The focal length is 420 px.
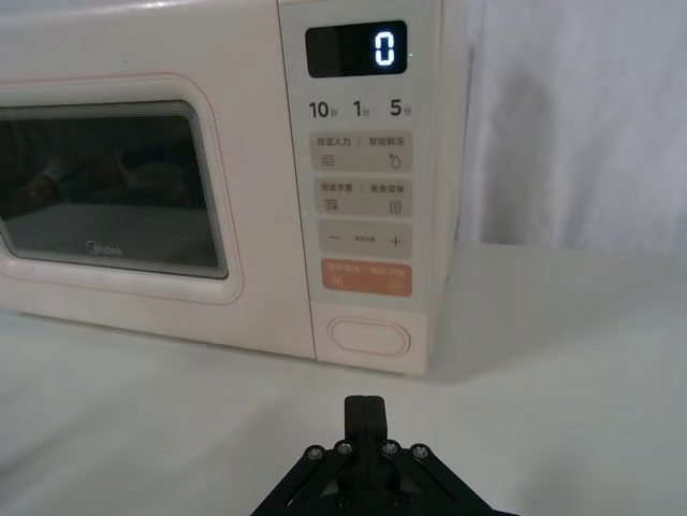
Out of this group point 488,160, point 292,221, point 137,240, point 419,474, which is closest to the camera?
point 419,474

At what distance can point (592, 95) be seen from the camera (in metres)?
0.476

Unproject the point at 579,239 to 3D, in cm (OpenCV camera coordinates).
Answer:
(30.8, -2.8, 54.8)

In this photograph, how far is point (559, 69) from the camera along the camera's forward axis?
1.551 ft

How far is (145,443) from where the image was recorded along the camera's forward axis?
0.268m

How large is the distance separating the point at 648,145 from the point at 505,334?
321mm

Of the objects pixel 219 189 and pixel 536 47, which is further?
pixel 536 47

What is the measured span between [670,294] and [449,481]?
37.8cm

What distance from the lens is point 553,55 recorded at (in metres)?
0.469

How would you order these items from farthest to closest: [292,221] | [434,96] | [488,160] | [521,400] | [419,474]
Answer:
[488,160] > [521,400] > [292,221] > [434,96] > [419,474]

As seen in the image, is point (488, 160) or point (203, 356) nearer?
point (203, 356)

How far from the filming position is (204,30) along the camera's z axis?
22.6cm

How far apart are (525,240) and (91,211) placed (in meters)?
0.504

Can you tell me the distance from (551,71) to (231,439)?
1.625ft

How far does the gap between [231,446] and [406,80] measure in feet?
0.773

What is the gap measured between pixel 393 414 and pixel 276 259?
12.8cm

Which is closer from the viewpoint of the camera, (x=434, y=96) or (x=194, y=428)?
(x=434, y=96)

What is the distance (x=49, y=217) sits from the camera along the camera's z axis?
0.333 m

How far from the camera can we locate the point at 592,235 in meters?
0.541

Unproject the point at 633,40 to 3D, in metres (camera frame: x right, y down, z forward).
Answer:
(0.308, -0.233, 0.444)

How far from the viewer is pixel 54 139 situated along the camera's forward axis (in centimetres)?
29.2

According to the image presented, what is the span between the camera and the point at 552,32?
18.08 inches

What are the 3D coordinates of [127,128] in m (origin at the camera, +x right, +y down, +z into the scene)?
(-0.140, -0.085, 0.272)
